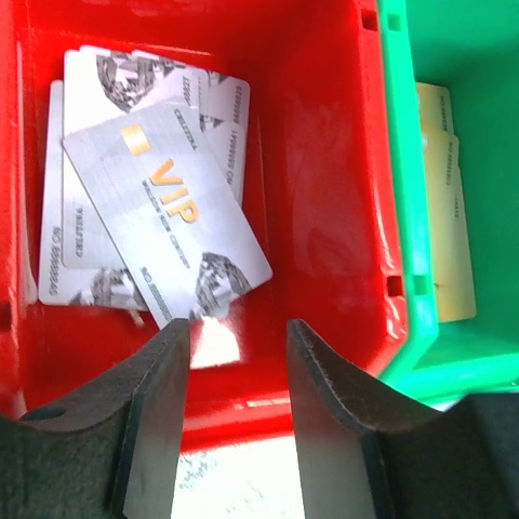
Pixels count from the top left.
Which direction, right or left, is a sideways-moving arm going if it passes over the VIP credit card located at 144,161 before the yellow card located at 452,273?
Right
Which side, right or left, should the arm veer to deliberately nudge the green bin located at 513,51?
Right
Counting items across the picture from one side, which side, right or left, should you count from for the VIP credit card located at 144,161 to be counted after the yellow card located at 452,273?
Right
